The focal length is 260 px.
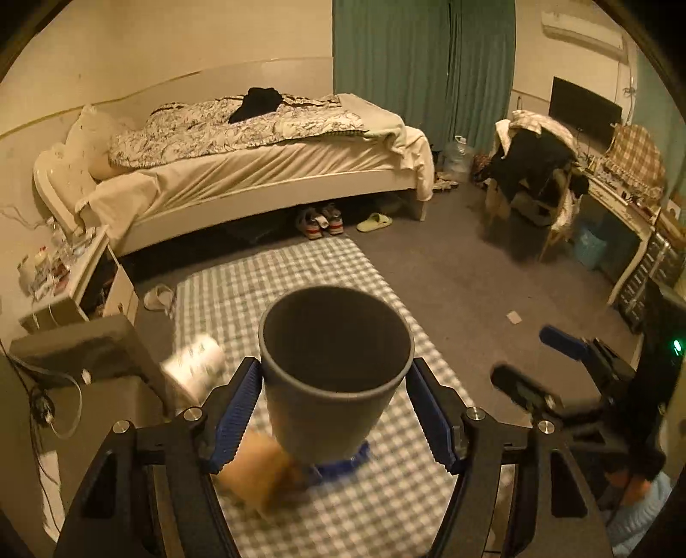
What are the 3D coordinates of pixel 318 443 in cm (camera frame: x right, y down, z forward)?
(-0.7, 7.4, 11.5)

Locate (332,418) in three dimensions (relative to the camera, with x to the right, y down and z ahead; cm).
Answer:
(-0.1, 5.0, 9.7)

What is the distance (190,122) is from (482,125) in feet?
9.81

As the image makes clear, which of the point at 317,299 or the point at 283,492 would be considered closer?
the point at 317,299

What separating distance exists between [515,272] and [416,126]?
2.35m

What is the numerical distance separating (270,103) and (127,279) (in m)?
1.38

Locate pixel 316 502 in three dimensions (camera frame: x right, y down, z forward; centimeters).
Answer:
(-2.0, 23.9, 23.2)

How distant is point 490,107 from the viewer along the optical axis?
6.702ft

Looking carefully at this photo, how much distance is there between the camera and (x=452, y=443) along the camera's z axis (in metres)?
0.07

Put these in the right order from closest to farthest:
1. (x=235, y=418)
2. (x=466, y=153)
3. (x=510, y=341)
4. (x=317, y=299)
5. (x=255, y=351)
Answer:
(x=235, y=418) < (x=317, y=299) < (x=255, y=351) < (x=510, y=341) < (x=466, y=153)

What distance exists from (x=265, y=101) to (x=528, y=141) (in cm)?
158.7

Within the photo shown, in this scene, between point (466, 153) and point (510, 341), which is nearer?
point (510, 341)

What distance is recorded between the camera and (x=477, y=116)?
7.409 ft

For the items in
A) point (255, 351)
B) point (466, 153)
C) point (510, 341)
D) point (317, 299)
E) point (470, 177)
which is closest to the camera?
point (317, 299)

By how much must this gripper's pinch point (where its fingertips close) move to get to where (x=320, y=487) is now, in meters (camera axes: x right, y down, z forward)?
(-0.016, 0.190, 0.116)

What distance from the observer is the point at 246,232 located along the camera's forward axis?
149.9 centimetres

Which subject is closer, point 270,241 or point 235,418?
point 235,418

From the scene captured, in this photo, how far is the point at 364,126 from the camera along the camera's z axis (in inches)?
42.44

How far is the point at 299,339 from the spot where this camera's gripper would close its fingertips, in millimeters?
26

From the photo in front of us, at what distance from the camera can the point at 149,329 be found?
3.287 ft

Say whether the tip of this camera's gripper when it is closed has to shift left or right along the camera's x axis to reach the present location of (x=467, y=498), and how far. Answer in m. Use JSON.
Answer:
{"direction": "right", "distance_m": 0.033}

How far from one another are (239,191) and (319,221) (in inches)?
19.27

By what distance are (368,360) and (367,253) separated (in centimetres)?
127.9

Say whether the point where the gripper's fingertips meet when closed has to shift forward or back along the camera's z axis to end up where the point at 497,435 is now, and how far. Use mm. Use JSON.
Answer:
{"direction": "back", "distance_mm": 68}

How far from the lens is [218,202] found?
3.535 feet

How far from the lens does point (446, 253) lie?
1.40 meters

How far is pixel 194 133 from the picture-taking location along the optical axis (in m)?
1.13
